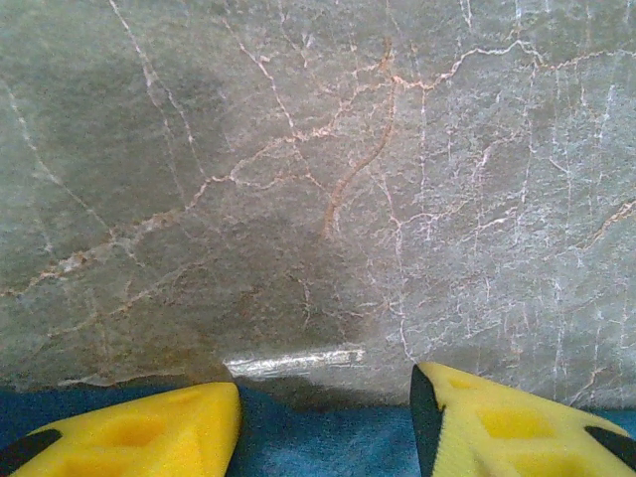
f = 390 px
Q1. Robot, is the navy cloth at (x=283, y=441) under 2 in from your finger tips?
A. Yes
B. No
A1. A

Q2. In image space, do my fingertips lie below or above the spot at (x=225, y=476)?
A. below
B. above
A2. B

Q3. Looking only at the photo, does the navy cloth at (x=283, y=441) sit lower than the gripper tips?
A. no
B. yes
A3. B

